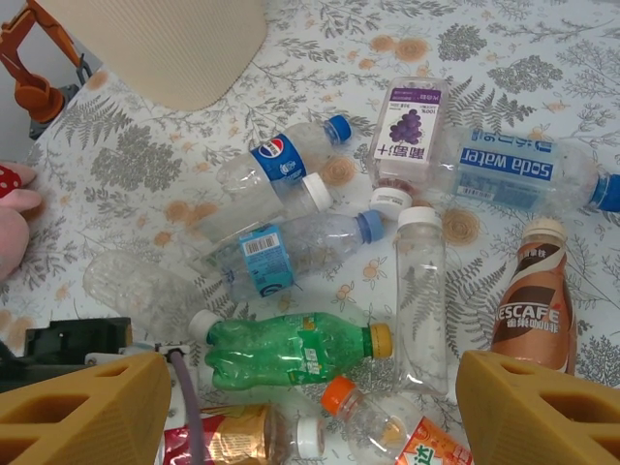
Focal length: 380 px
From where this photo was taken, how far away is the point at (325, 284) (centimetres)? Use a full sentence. In camera coordinates, the point at (325, 284) has a depth of 39.4 centimetres.
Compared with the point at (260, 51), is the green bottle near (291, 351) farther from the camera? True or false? False.
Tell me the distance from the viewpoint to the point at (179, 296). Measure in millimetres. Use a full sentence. The point at (179, 296) sits 430 millimetres from the camera.
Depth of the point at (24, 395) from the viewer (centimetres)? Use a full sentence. From the viewpoint of this photo, the point at (24, 395) is 7.0 centimetres away.
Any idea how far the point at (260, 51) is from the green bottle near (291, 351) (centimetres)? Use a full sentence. Between the point at (260, 51) and the green bottle near (291, 351), the distance is 43.8 centimetres.
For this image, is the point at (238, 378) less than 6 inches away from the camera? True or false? False.
